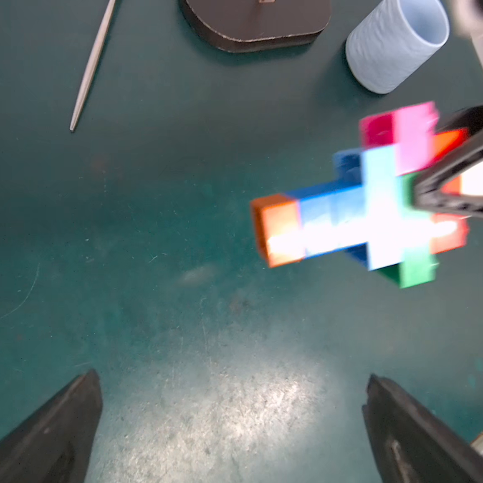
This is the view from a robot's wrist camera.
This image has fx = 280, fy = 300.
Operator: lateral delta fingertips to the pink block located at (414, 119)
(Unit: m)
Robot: 0.086 m right to line up with the pink block located at (414, 119).
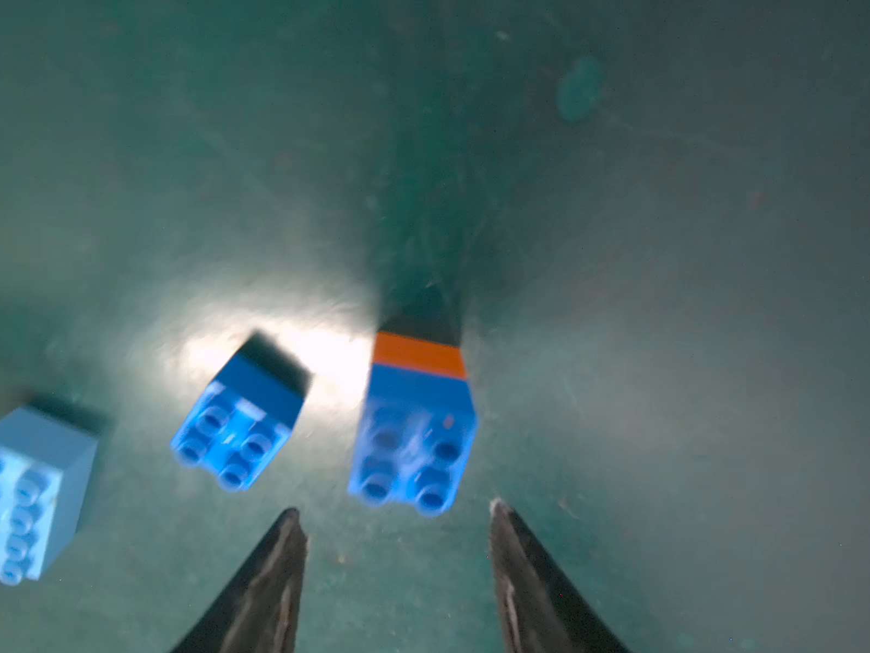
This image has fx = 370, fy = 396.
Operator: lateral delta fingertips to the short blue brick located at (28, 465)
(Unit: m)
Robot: 0.137 m left to line up with the short blue brick located at (28, 465).
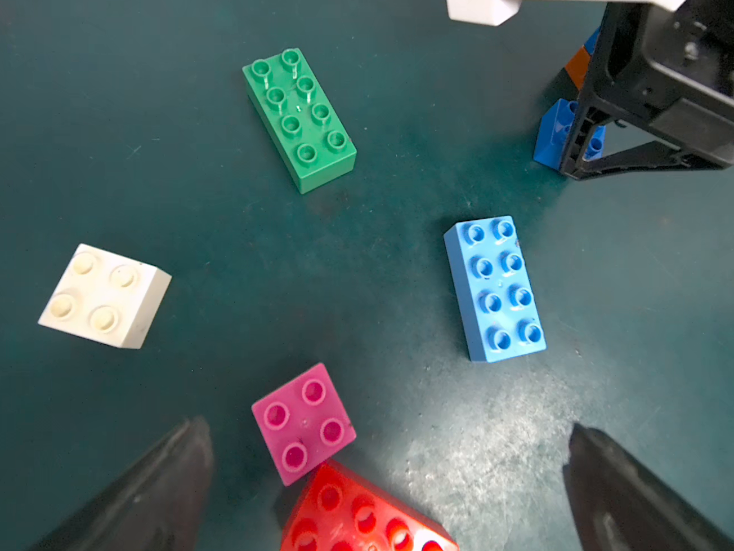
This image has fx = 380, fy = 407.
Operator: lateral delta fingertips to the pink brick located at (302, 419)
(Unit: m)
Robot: 0.035 m left to line up with the pink brick located at (302, 419).
